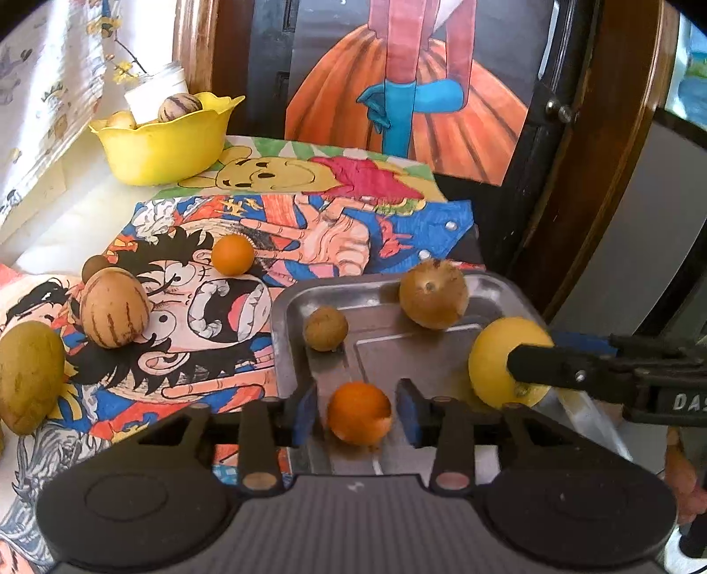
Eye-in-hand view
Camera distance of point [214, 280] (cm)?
24.3 cm, roughly.

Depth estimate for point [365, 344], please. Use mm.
Approximately 217 mm.

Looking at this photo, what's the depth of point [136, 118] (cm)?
Its depth is about 28.7 cm.

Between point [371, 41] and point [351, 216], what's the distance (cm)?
Approximately 54.5 cm.

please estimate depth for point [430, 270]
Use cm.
Around 21.5 cm.

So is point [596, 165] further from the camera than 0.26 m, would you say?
yes

